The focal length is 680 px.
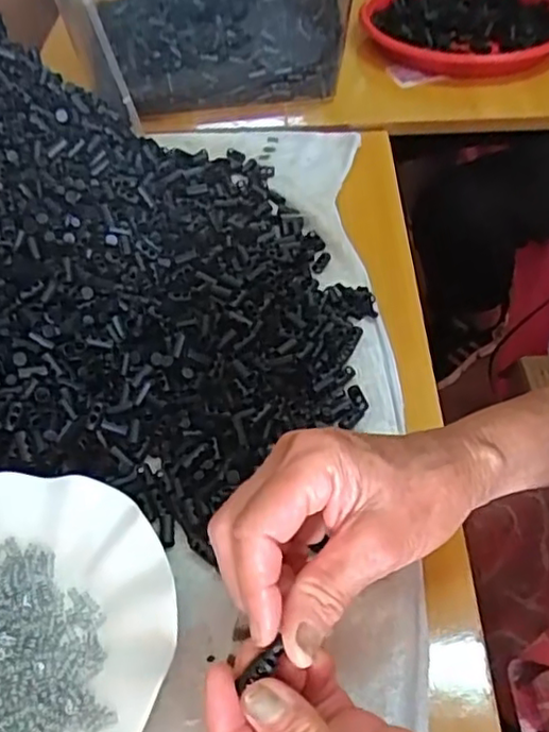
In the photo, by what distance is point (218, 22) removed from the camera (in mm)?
721

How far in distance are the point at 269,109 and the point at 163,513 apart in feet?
1.602

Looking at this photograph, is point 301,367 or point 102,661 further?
point 301,367

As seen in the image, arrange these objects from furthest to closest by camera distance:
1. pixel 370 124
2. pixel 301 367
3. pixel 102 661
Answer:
pixel 370 124 → pixel 301 367 → pixel 102 661

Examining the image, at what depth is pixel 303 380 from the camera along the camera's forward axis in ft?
1.507

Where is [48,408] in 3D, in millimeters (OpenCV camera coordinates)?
(-145, 28, 425)

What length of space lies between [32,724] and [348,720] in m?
0.155

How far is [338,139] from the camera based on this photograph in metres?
0.678

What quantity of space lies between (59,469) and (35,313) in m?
0.113

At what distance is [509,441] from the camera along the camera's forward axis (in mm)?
322

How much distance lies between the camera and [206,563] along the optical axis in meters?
0.382

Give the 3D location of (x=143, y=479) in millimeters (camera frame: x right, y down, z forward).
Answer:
(-82, 71, 415)

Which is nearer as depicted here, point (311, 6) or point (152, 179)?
point (152, 179)

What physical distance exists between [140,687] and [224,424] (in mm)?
168

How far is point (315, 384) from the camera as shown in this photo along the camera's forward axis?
45.9 cm

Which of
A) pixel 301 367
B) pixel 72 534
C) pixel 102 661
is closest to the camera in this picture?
pixel 102 661

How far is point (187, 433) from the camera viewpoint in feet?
1.394

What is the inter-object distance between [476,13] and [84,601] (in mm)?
805

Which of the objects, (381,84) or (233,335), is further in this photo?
(381,84)

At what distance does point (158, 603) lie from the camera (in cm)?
34.9

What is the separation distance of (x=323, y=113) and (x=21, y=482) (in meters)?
0.508

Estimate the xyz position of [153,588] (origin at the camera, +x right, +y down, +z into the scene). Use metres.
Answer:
(-0.066, 0.121, 0.357)

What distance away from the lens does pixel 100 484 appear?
15.50 inches
